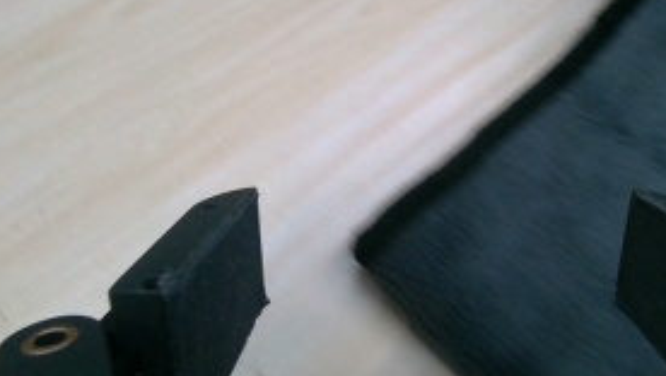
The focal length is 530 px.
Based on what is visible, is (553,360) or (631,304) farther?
(553,360)

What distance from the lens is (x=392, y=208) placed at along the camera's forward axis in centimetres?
16.0

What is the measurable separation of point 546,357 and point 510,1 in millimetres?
160

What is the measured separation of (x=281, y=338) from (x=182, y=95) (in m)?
0.101

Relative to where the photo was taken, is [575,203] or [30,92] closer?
[575,203]

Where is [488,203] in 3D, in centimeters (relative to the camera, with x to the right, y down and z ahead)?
(4.7, 0.5, 15.4)

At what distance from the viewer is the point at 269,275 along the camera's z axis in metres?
0.156

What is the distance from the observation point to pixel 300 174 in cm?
17.5

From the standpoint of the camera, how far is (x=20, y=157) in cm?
18.6

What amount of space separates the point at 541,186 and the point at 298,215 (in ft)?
0.252

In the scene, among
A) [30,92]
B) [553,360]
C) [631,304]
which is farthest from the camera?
[30,92]

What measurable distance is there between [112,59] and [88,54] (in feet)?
0.034

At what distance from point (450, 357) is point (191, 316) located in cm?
8.7

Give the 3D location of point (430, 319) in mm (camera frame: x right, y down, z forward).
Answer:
(26, 35, 139)

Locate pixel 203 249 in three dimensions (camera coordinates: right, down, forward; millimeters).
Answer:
(-18, 9, 77)

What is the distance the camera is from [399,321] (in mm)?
145

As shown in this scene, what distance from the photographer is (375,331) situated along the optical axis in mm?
144

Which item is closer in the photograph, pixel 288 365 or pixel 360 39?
pixel 288 365

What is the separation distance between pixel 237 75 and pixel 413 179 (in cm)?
8.0

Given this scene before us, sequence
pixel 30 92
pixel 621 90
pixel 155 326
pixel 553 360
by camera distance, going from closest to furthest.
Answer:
pixel 155 326
pixel 553 360
pixel 621 90
pixel 30 92

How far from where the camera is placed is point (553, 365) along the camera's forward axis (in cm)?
12.4

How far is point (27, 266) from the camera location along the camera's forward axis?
0.533ft

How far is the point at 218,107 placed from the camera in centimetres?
19.5
